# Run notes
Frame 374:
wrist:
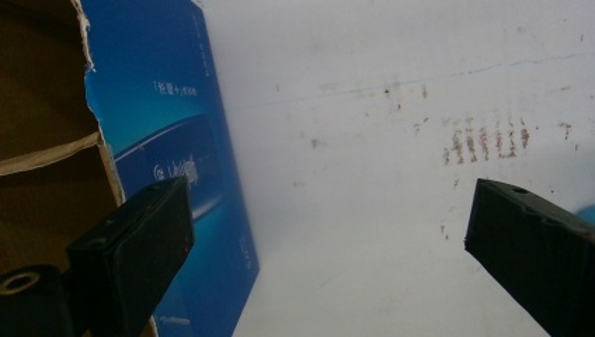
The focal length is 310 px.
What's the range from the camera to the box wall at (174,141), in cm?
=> 17.4
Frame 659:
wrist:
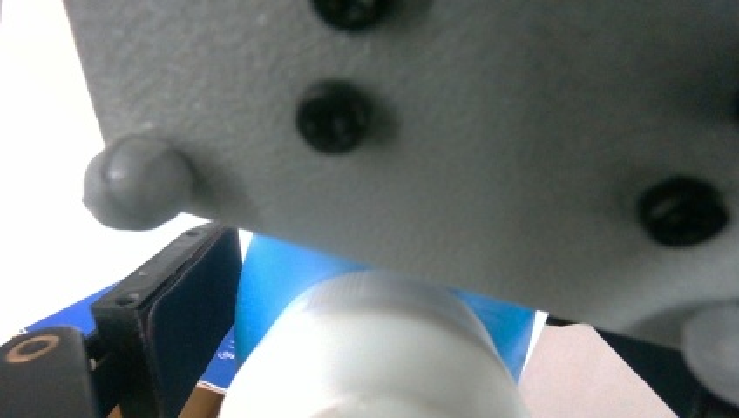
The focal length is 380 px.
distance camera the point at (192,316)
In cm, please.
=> 7.7
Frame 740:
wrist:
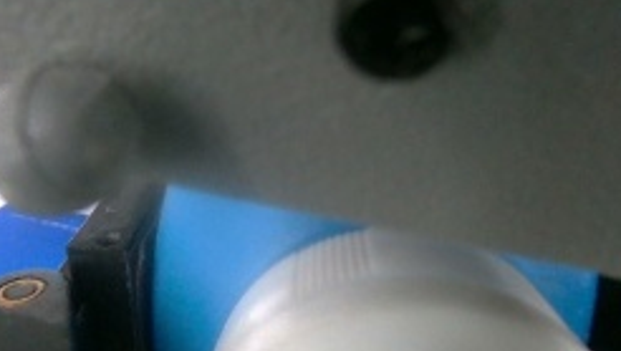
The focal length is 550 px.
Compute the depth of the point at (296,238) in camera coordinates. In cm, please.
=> 7.1
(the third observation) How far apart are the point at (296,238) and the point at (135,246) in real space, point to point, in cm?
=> 2.5
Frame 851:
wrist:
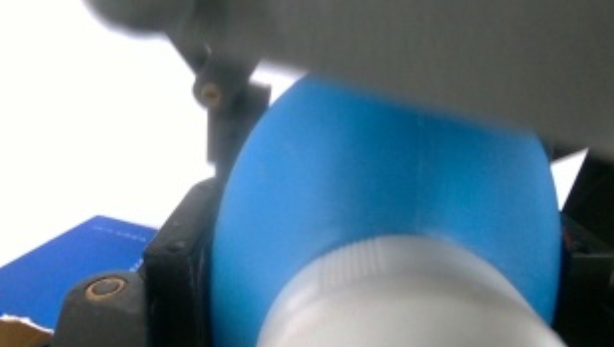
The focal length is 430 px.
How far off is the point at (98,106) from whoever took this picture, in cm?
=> 36.4
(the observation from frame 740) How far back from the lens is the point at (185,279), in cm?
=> 7.7
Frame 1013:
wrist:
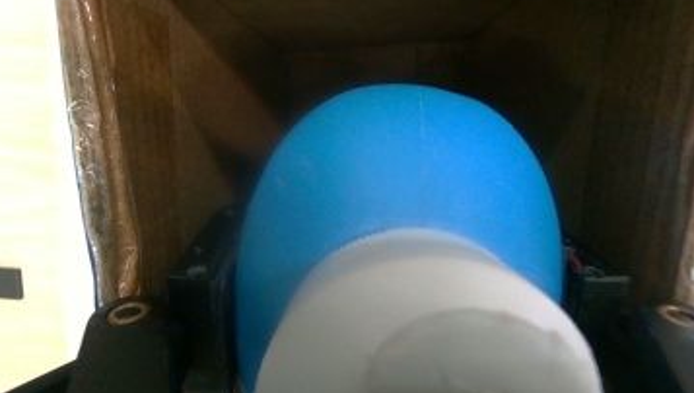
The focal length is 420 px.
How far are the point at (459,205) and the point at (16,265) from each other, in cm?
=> 30.4
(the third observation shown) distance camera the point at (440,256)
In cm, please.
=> 6.5
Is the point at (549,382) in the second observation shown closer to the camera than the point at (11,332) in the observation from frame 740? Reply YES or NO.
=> NO
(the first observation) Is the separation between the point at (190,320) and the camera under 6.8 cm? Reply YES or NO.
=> NO
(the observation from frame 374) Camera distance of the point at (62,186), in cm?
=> 20.3
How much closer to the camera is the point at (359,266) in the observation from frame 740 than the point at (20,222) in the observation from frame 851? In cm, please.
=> 33.3
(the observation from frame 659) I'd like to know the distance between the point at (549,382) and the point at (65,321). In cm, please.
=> 122.0
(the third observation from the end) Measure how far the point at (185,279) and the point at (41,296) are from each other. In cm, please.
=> 1.9
